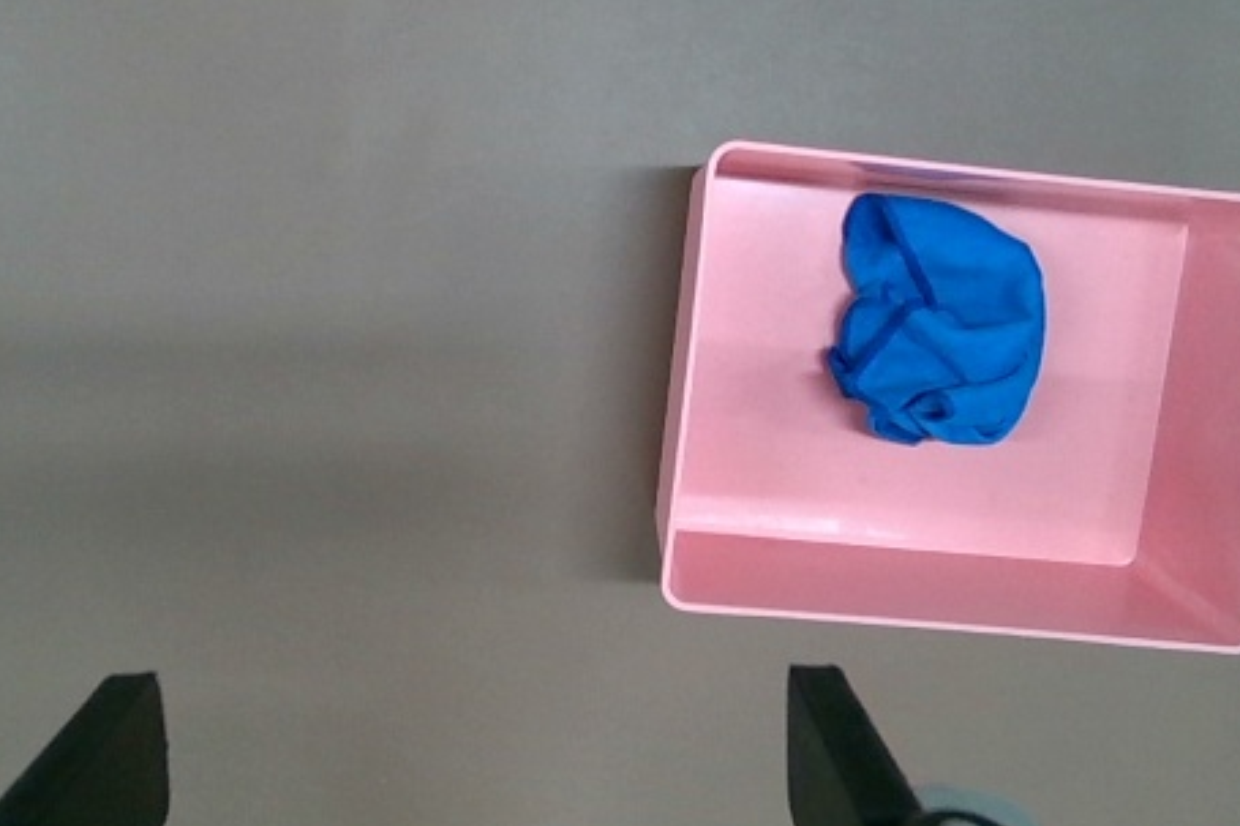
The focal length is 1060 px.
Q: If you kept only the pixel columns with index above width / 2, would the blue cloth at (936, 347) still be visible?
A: Yes.
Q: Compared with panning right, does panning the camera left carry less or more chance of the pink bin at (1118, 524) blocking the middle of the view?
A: Less.
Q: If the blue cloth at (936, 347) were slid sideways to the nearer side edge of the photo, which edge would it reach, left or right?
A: Right.
